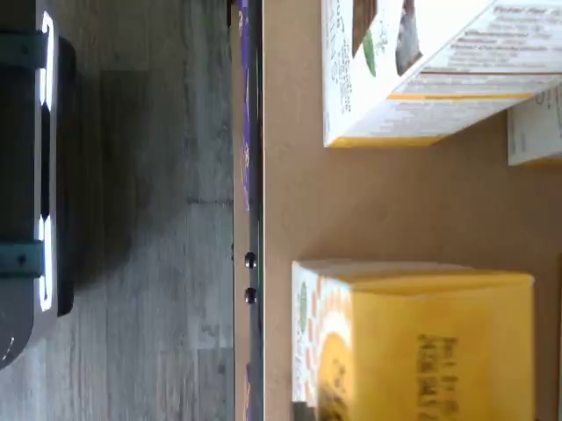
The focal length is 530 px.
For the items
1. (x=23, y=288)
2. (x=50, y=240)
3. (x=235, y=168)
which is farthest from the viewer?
(x=235, y=168)

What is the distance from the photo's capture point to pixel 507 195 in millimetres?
268

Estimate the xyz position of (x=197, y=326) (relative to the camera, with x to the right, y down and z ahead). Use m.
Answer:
(-0.165, 0.193, 0.957)

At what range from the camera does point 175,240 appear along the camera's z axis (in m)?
0.96

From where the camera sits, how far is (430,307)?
0.12m

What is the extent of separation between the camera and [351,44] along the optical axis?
0.633 feet

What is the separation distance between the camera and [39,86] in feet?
2.06

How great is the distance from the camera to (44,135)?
0.65 metres

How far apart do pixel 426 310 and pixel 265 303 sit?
13.9cm

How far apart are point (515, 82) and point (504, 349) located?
3.03 inches

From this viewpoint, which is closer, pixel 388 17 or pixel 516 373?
pixel 516 373

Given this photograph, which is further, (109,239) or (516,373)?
(109,239)

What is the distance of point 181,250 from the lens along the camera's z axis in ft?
3.15

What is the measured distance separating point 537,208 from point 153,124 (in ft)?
2.64

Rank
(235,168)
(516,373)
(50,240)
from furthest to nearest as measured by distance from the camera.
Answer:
(235,168) → (50,240) → (516,373)

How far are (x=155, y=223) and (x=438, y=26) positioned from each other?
2.890 ft

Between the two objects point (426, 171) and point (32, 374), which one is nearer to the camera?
point (426, 171)

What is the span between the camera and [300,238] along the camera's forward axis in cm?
25.5

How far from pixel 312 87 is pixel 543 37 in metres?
0.15

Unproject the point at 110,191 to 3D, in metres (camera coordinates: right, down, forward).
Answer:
(-0.318, -0.051, 0.948)

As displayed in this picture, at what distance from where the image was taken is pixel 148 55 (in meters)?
0.97

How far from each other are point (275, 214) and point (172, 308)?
2.448ft

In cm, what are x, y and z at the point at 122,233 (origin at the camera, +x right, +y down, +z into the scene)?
(-29.7, 2.4, 94.8)
